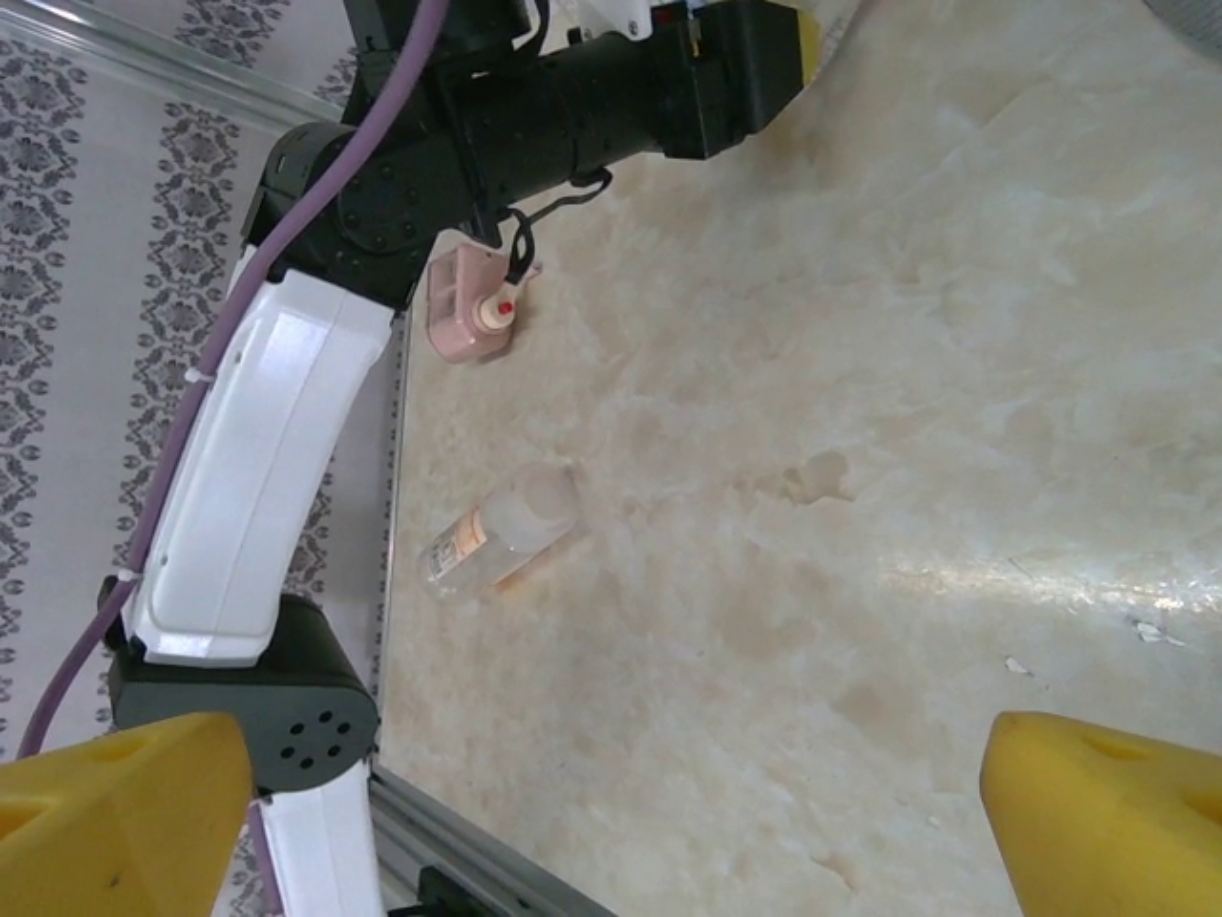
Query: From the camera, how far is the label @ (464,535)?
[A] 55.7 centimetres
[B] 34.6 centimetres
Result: [A] 55.7 centimetres
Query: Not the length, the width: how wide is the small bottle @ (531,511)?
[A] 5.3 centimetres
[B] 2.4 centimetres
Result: [A] 5.3 centimetres
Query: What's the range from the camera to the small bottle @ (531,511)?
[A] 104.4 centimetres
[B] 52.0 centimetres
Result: [B] 52.0 centimetres
